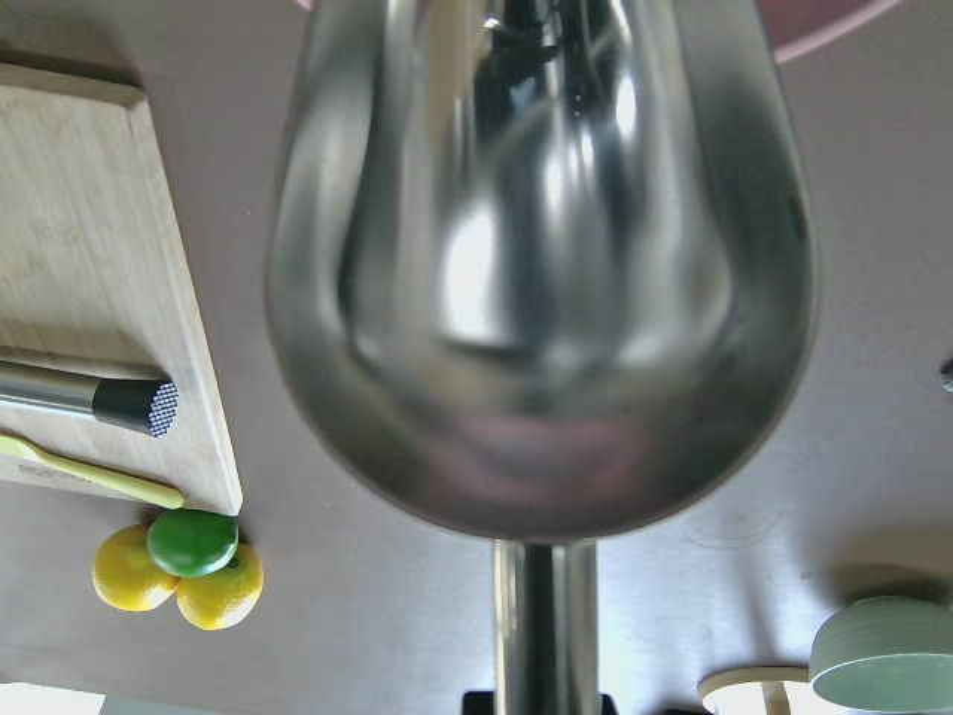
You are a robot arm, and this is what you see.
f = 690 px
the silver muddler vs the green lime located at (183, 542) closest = The silver muddler.
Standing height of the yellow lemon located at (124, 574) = 62 mm.
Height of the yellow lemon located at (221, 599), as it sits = 63 mm.
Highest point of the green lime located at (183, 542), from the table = 49 mm.
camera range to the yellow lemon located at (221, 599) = 536 mm.
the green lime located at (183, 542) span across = 63 mm.
